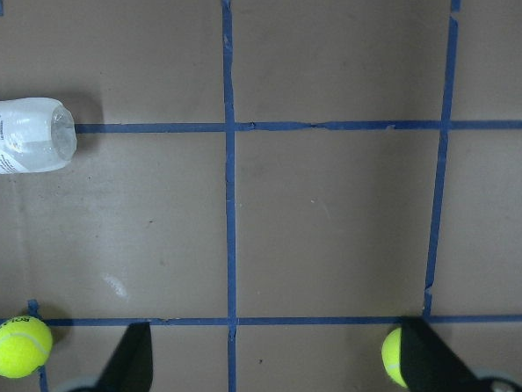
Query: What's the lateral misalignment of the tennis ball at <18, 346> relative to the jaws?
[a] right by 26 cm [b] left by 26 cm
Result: b
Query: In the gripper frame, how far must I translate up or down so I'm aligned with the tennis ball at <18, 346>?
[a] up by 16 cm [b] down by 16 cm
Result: b
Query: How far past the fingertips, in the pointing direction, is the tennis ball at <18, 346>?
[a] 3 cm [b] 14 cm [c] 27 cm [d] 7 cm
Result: c
